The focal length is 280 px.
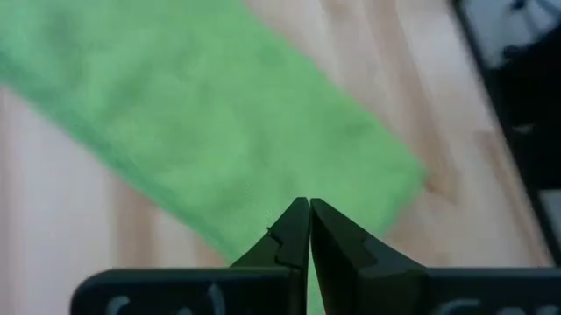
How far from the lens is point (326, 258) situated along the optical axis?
7.8cm

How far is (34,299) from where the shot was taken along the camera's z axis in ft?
0.489

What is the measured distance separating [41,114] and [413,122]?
0.262 meters

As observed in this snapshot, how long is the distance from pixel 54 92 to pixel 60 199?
0.068 meters

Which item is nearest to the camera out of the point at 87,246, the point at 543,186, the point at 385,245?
the point at 385,245

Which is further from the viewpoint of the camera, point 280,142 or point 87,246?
point 280,142

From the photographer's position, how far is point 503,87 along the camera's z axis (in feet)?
0.868

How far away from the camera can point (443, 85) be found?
251 millimetres

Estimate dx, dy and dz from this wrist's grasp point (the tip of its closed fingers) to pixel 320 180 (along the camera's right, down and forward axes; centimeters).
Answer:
(1.7, -0.5, 9.4)

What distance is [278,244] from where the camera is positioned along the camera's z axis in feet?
0.224

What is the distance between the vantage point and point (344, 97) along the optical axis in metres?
0.224

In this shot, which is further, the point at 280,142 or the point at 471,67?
the point at 471,67

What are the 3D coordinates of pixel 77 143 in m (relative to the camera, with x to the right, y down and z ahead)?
(-0.125, -0.011, 0.172)

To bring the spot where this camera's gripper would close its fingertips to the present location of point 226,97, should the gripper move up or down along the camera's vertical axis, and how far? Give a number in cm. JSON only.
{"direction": "up", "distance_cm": 6.4}

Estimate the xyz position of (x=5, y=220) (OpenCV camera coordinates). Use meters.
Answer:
(-0.152, 0.033, 0.154)

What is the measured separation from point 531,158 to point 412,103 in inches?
4.80

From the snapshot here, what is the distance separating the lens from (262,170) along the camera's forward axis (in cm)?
19.5

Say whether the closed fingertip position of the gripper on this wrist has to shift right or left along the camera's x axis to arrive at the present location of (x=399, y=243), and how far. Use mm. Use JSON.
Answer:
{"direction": "right", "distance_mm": 75}

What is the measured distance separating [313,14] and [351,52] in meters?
0.045

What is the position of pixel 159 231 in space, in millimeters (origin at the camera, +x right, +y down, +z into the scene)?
(-75, 43, 171)

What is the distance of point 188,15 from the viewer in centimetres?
20.9

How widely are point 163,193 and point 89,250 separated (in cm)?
5.0

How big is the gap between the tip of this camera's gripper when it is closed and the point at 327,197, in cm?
9.4

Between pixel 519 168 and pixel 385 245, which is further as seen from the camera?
pixel 519 168

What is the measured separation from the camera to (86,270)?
0.516ft

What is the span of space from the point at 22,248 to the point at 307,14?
248 mm

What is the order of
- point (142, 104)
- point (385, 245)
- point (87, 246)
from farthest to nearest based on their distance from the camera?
1. point (142, 104)
2. point (87, 246)
3. point (385, 245)
